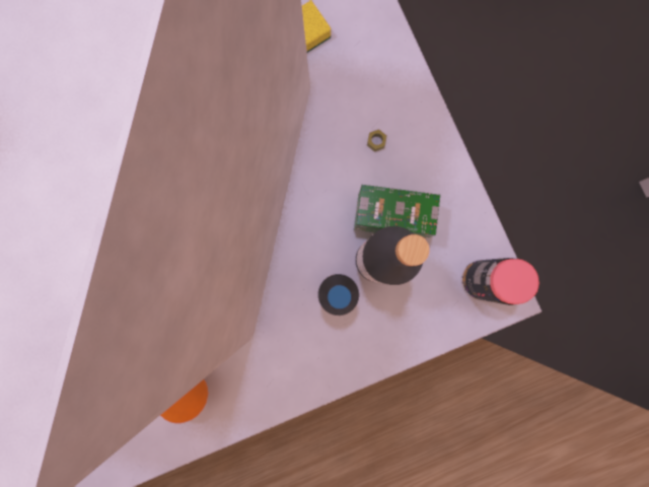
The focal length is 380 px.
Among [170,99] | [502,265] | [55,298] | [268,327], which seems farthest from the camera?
[268,327]

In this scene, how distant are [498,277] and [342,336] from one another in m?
0.274

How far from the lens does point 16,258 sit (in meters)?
0.177

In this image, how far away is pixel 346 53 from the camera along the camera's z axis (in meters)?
0.700

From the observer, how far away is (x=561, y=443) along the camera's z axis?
0.518m

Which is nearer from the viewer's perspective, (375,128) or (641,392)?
(375,128)

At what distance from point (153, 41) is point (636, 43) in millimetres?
2117

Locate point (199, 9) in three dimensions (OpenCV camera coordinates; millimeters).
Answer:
(-74, -137, 222)

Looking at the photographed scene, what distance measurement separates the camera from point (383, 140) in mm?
669

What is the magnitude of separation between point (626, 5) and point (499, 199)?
1.003m

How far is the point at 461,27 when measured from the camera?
1.610 m

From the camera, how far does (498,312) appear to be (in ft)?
2.163

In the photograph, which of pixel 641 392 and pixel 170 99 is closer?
pixel 170 99

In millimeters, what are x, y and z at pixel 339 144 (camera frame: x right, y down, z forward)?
(27, -179, 687)

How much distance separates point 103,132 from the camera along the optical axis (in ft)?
0.593

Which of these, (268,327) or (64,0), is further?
(268,327)

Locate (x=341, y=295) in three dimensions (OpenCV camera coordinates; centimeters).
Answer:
(2.2, 6.8, 49.4)

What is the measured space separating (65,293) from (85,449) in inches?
3.63

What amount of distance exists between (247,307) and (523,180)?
1.409 meters

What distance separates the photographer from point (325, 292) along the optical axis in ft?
1.727

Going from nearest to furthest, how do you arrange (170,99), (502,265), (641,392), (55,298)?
(55,298) → (170,99) → (502,265) → (641,392)

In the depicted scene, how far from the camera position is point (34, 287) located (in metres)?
0.176

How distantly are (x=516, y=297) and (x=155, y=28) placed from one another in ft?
1.729
